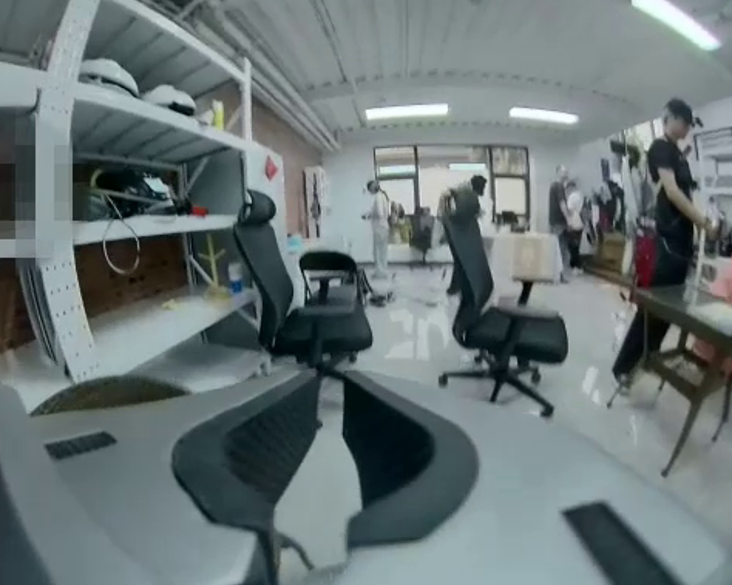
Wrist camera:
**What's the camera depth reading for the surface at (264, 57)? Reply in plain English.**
Looks like 1.31 meters.

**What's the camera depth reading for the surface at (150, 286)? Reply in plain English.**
Looks like 1.09 meters.

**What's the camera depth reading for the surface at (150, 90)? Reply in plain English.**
Looks like 0.68 meters.

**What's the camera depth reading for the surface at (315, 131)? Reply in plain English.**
Looks like 3.25 meters.

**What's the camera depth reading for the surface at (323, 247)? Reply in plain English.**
Looks like 2.88 meters.

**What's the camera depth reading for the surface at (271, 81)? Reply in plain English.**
Looks like 1.71 meters.

